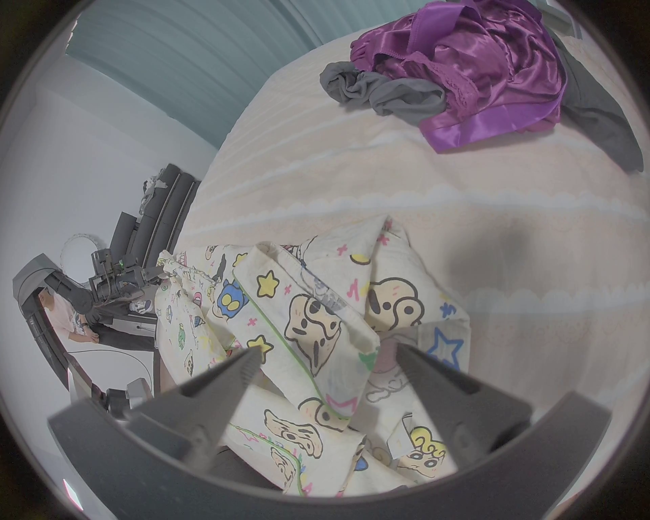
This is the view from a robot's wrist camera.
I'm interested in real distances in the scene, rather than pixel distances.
As the crow flies, the spot at (449, 347) to the spot at (396, 168) is six inches.
The distance from the camera to the spot at (415, 202) is five inches.
The spot at (449, 347) is at a depth of three inches.
The distance from the camera to the spot at (323, 203) minus the distance to the spot at (466, 311) comes out to three inches.
For the spot at (396, 168) versus the spot at (209, 299), closer to the camera is the spot at (396, 168).
